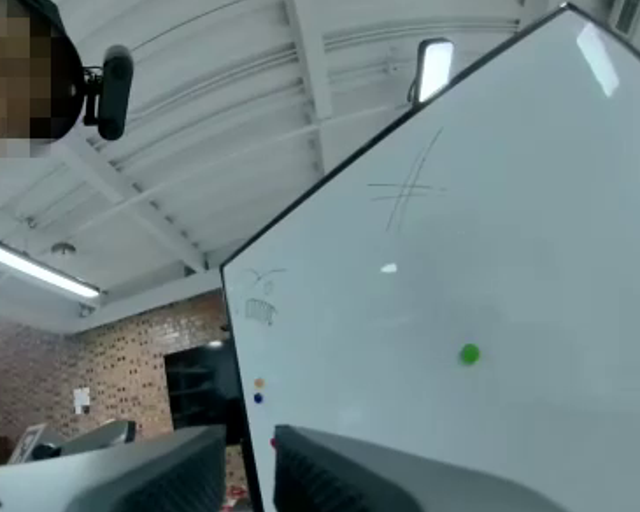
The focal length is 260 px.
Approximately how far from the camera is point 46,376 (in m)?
2.392

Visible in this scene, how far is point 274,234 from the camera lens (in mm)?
749

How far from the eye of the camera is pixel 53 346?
2589 millimetres

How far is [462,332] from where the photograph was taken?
1.412 feet

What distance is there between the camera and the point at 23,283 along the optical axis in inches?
78.37

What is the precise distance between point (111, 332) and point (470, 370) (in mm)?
3705

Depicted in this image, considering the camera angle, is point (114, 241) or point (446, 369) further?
point (114, 241)

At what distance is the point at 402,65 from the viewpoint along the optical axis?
5.551 ft

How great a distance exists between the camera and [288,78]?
1545mm

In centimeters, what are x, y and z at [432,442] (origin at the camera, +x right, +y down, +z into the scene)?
(21.4, 31.5, 39.9)

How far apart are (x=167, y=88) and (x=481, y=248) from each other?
173.2 cm

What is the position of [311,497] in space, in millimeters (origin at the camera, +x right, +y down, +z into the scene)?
(2, 81, 70)

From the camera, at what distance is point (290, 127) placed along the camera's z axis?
73.30 inches

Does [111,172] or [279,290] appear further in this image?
[111,172]

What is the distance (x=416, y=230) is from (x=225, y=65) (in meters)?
1.505

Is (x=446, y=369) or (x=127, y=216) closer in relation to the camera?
(x=446, y=369)

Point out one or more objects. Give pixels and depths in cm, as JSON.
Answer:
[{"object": "green magnet", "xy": [470, 355], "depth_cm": 41.3}]

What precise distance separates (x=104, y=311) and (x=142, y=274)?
839 millimetres
